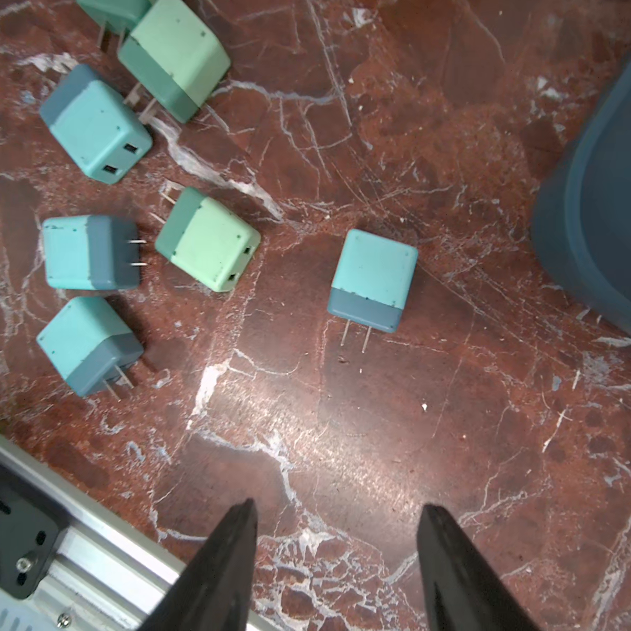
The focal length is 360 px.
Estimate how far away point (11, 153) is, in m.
0.237
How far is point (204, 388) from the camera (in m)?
0.236
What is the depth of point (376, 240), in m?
0.191
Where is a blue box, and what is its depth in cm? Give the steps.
Pixel: (95, 128)
Edge pixels: (66, 151), (123, 100)
Size in the image = √((123 − 66)² + (151 − 100)²) = 76 px
True size ≈ 4.3 cm
Distance from the camera = focal length × true size ÷ size in the image = 360 × 4.3 ÷ 76 = 20.4 cm
